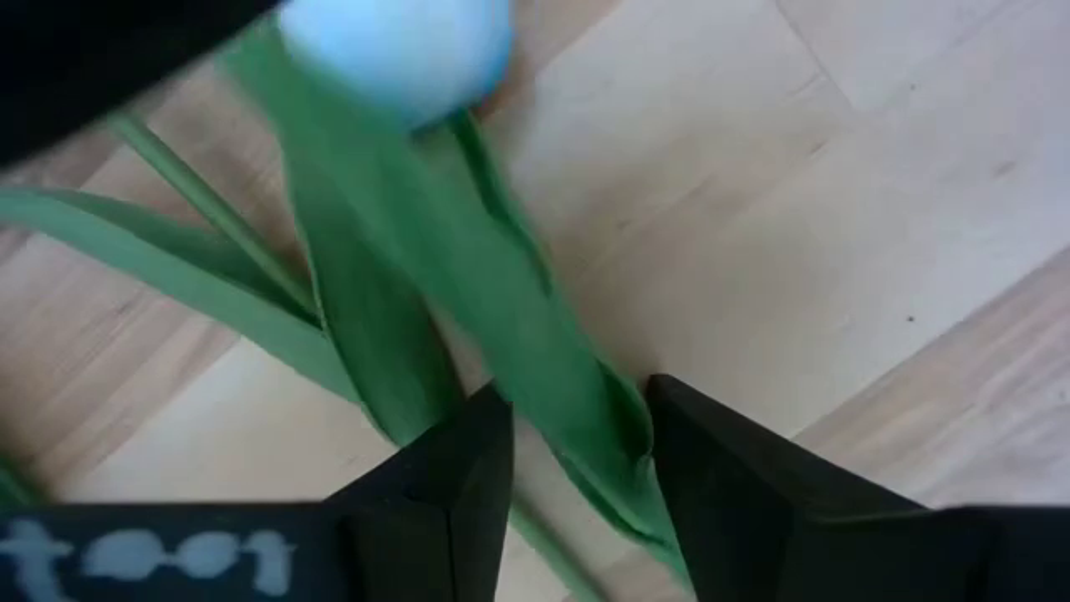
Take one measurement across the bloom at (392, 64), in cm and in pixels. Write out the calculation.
Real size ≈ 2.8 cm
Endpoints: (313, 64), (507, 64)
Size in the image = 507 − 313 = 194 px
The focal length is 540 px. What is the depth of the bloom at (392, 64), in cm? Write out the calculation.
Depth = focal length × real size / size in the image = 540 × 2.8 / 194 = 7.8 cm
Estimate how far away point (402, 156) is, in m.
0.09
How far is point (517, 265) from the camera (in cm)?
9.2
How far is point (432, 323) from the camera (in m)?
0.10
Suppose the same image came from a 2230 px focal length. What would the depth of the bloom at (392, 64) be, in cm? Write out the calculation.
Depth = focal length × real size / size in the image = 2230 × 2.8 / 194 = 32.2 cm
